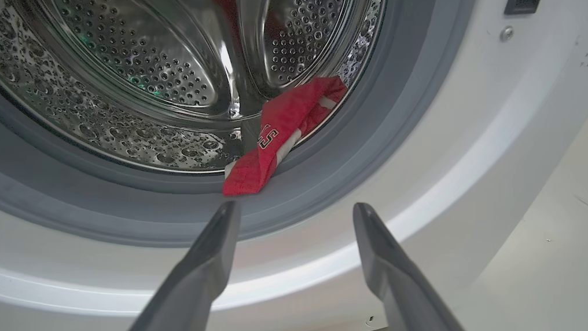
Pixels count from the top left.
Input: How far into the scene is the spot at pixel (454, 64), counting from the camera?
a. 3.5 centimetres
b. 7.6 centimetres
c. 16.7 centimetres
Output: c
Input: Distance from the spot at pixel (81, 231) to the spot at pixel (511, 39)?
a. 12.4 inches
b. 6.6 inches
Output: a
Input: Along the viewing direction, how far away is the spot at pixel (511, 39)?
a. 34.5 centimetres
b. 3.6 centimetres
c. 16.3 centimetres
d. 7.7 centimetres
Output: c
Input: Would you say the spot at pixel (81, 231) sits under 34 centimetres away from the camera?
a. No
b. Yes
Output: b
